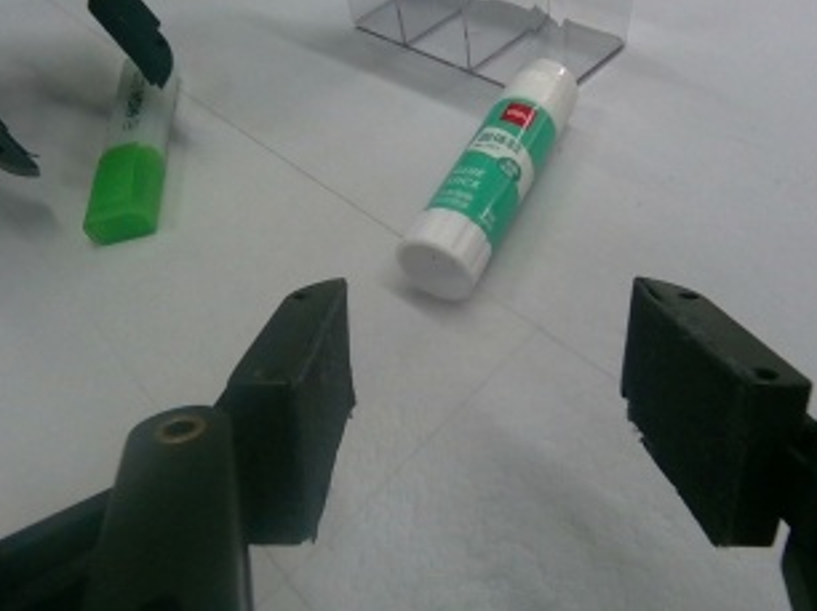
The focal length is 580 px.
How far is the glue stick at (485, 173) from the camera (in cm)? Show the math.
True span ≈ 2.3 cm
Edges: (459, 158), (523, 195)
Span in the image = √((523 - 459)² + (195 - 158)²) = 74 px
Depth = focal length × true span / span in the image = 580 × 2.3 / 74 = 18.0 cm
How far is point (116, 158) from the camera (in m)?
0.225
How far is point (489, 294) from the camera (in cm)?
17.9
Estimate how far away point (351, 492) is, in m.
0.146
